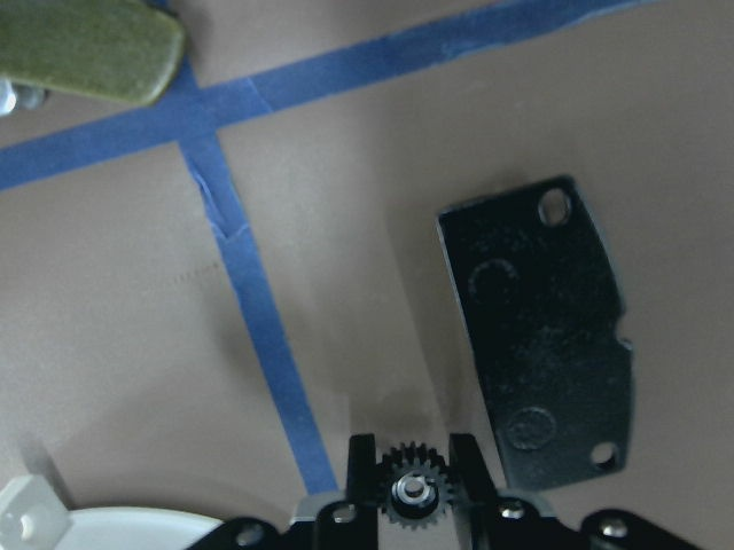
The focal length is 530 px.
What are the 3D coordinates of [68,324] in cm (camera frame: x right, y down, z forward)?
(-8.6, 1.4, 15.1)

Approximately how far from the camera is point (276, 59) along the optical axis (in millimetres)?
130

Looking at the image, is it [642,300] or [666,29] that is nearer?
[666,29]

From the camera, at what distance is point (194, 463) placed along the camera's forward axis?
166mm

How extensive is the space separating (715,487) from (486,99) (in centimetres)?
14.2

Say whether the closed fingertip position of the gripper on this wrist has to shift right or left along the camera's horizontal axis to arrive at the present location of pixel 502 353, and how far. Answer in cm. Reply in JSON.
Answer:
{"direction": "right", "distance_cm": 2.3}

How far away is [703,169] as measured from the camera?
5.41 inches

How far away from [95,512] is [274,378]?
2.93 inches

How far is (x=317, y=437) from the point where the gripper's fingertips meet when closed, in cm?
3.0

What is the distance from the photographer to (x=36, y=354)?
154 mm

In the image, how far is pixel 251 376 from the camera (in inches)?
6.15

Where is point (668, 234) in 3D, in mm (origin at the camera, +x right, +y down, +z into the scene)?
(80, -12, 143)

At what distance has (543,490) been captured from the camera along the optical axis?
0.156 meters

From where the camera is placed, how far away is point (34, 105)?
13.0 cm

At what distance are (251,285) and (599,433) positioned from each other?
0.106 meters

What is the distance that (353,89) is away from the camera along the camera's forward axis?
132mm

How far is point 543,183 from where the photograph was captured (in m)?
0.130

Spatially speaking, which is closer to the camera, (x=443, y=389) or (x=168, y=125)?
(x=168, y=125)

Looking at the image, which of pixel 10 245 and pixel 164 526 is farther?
pixel 164 526

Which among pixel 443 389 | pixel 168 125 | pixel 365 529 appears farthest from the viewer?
pixel 443 389

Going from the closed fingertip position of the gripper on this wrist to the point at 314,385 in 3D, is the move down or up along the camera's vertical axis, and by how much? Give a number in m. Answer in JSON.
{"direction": "up", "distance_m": 0.025}

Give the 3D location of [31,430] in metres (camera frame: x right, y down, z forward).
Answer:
(-0.103, 0.047, 0.162)

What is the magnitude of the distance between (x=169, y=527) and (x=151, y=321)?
6.7 cm

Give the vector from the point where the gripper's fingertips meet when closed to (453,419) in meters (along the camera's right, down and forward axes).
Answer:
(0.013, -0.014, 0.001)

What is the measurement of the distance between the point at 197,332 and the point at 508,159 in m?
0.098

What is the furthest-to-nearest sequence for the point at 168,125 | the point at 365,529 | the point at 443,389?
the point at 443,389, the point at 168,125, the point at 365,529

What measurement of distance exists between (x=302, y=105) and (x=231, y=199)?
0.031m
